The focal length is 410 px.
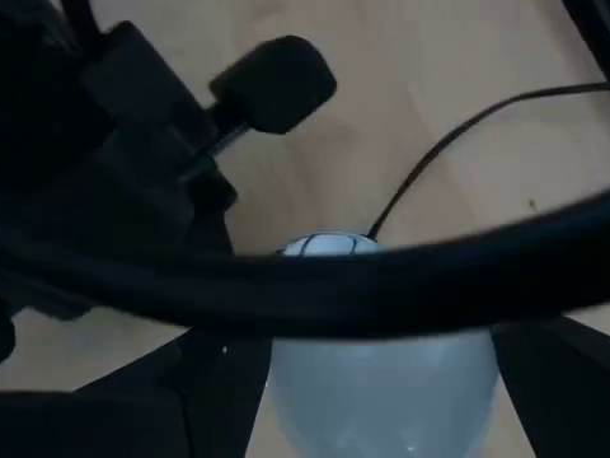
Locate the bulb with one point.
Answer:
(374, 381)

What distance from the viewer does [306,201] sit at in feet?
0.79

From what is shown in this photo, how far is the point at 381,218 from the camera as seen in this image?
0.24 m

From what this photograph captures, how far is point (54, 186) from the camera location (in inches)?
3.99

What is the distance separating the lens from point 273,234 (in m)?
0.24

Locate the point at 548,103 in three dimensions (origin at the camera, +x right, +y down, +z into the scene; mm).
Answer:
(151, -78, 243)

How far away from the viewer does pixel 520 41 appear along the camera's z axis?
24.8 centimetres

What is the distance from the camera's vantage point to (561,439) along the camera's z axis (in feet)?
0.23

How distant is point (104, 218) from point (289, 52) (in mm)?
94

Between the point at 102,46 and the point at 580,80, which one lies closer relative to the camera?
the point at 102,46

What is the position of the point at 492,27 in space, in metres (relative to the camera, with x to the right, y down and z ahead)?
(0.118, -0.127, 0.250)

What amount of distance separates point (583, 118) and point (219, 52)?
8.98 inches

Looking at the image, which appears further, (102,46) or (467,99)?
(467,99)

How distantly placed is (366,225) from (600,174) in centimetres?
14.9

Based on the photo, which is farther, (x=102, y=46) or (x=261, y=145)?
(x=261, y=145)

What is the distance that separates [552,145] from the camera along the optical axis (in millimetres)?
240

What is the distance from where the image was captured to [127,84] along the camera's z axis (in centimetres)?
11.5

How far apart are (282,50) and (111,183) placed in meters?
0.09
